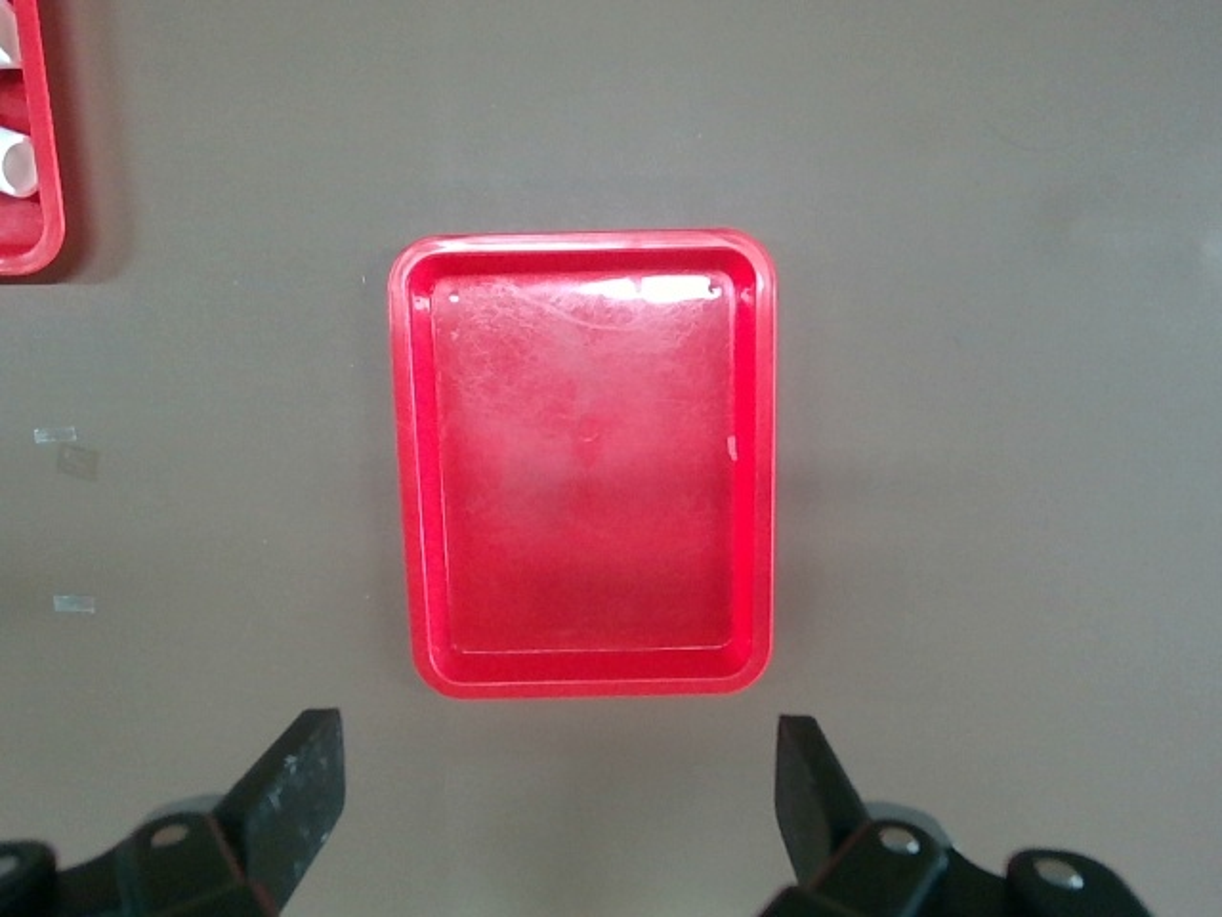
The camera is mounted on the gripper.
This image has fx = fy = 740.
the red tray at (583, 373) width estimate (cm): 26
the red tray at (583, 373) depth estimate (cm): 54
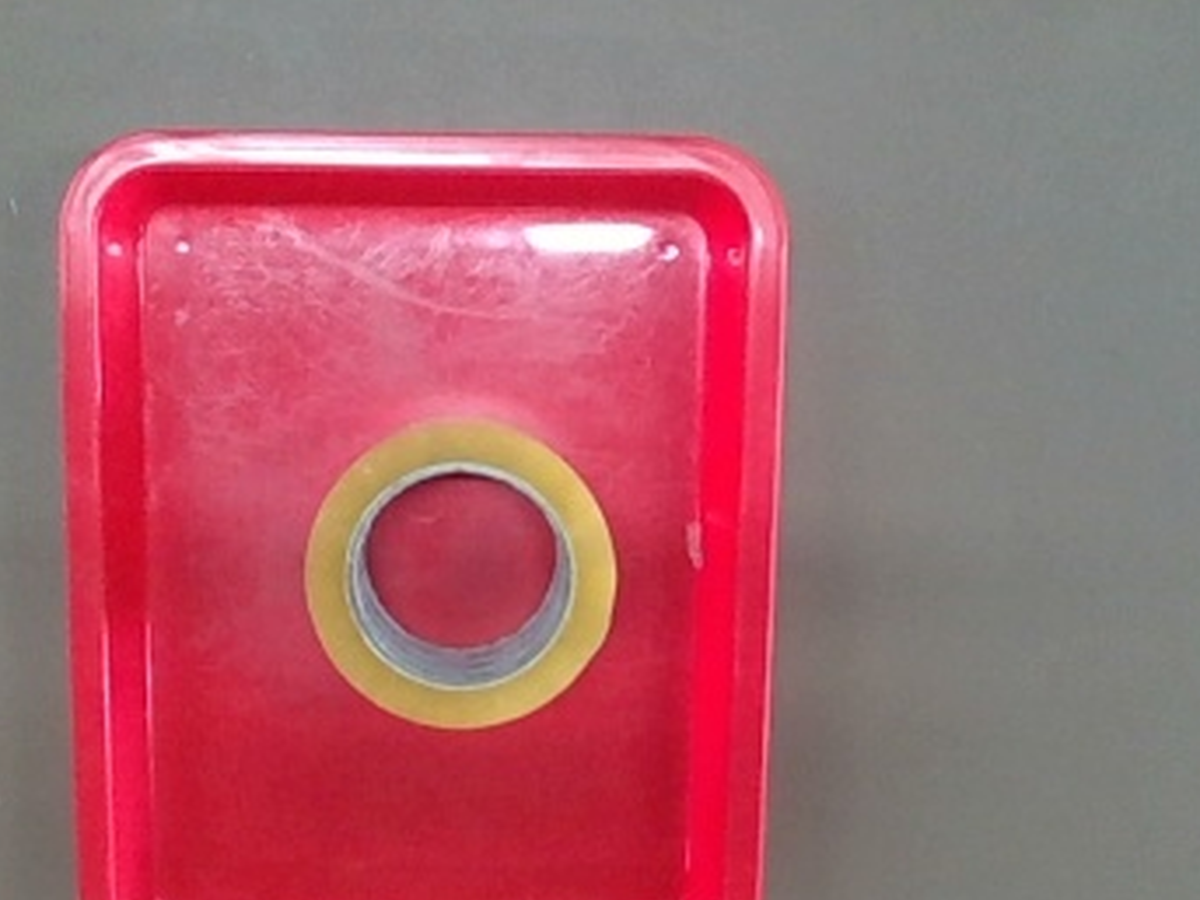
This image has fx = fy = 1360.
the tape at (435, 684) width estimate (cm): 11
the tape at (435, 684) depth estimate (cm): 49
